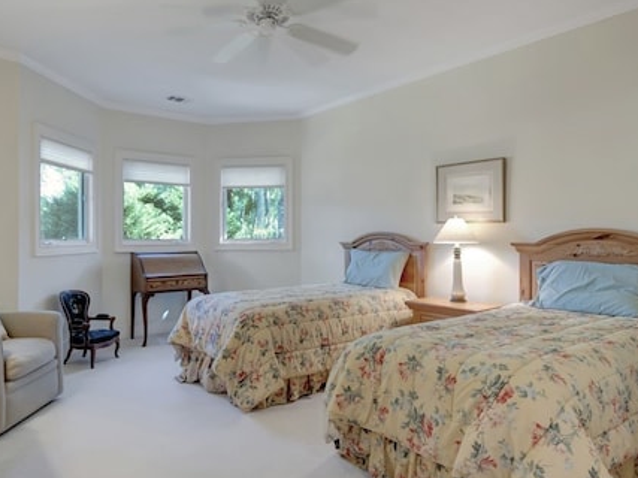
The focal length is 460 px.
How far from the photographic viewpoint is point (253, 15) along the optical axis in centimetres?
311

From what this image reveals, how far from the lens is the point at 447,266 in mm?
4544

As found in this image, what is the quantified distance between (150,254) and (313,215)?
2.10 meters

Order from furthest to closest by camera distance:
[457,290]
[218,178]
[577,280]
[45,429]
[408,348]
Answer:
[218,178]
[457,290]
[577,280]
[45,429]
[408,348]

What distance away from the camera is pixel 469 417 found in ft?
6.55

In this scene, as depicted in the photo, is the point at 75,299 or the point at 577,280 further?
the point at 75,299

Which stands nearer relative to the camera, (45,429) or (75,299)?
(45,429)

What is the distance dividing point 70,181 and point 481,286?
14.3 ft

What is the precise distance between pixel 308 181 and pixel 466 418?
4320 millimetres

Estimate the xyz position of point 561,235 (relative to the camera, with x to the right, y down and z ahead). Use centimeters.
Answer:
(185, -3, 370)

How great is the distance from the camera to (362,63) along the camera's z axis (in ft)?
14.3

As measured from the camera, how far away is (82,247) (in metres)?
4.87

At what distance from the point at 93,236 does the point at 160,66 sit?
215cm

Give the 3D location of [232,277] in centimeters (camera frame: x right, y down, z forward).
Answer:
(-119, 52, 611)

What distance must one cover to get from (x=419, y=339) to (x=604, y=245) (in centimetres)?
194

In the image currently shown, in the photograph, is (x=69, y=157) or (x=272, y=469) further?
(x=69, y=157)

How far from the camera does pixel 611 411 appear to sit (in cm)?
211

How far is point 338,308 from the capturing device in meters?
3.92

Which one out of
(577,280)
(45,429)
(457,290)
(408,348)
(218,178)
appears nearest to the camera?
(408,348)

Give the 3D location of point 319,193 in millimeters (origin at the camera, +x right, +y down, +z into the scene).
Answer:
(-17, -581, 5850)

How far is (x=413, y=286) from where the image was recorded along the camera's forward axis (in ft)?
15.6

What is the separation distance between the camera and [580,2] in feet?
11.0

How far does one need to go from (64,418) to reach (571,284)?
145 inches
